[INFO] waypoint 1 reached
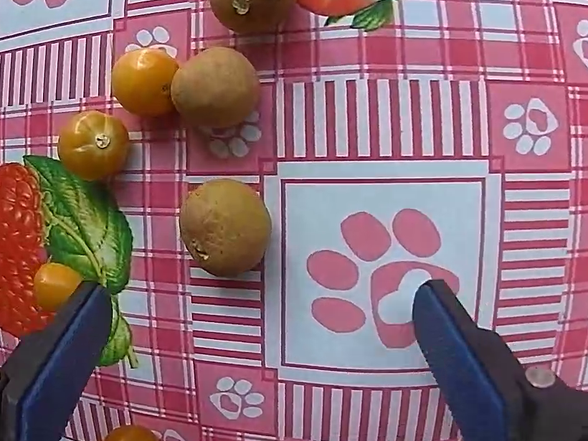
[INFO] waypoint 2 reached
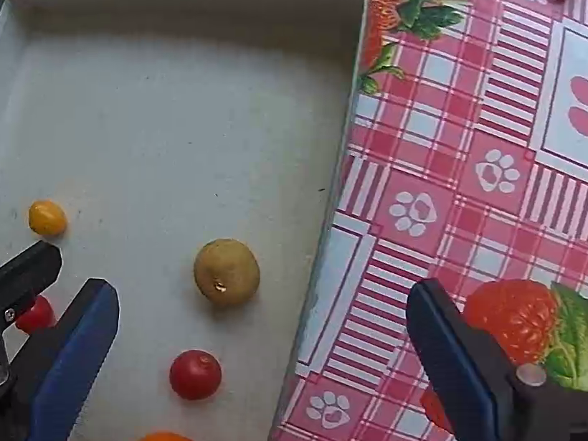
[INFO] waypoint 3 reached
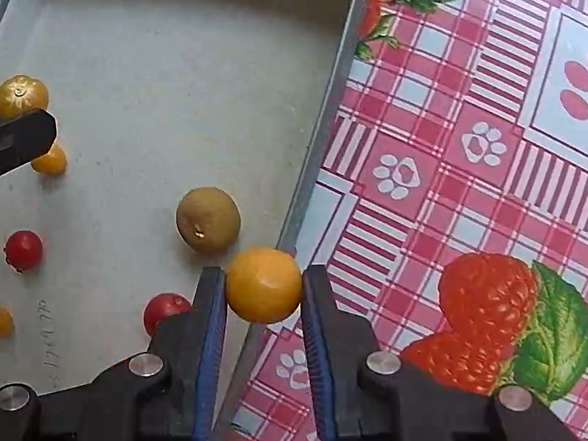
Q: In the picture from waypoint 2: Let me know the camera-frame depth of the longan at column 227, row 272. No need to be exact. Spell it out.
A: seventeen centimetres
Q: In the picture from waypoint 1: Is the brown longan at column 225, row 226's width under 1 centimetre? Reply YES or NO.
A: NO
